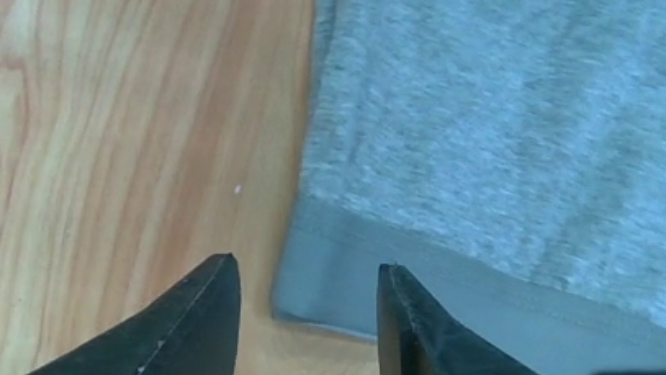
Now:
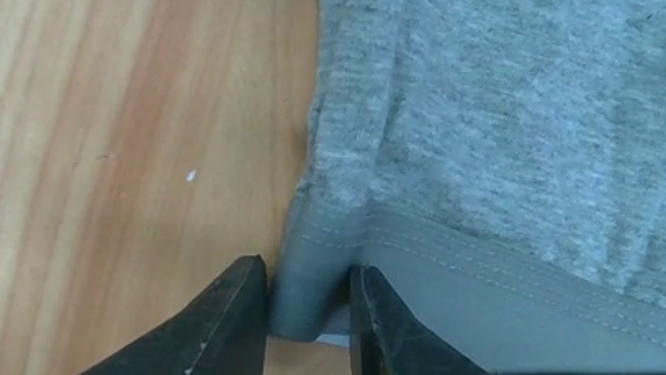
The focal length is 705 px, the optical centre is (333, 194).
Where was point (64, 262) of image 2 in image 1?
[146, 254]
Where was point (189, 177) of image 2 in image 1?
[236, 190]
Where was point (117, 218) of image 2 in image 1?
[184, 220]
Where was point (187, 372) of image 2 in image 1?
on the gripper
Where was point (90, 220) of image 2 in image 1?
[166, 221]
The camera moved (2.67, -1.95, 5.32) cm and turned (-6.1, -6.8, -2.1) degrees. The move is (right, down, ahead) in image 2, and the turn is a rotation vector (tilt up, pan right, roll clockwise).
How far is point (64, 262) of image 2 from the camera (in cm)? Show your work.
Match in image 1: (146, 254)
Lens distortion: small
Corrected for the turn = (146, 254) rotated by (6.1, 6.8, 2.1) degrees = (233, 173)
Parallax in x = 233 − 64 = 169 px
Pixels from centre = 233 − 333 = -100 px
Depth = (focal length × move right − pixels from centre × move ahead) ÷ parallax = (705 × 2.67 − (-100) × 5.32) ÷ 169 = (1882.35 − (-532)) ÷ 169 = 2414.35 ÷ 169 = 14.3 cm
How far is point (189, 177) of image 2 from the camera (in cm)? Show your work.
Match in image 1: (236, 190)
Lens distortion: small
Corrected for the turn = (236, 190) rotated by (6.1, 6.8, 2.1) degrees = (322, 113)
Parallax in x = 322 − 189 = 133 px
Pixels from centre = 322 − 333 = -11 px
Depth = (focal length × move right − pixels from centre × move ahead) ÷ parallax = (705 × 2.67 − (-11) × 5.32) ÷ 133 = (1882.35 − (-58.52)) ÷ 133 = 1940.87 ÷ 133 = 14.6 cm
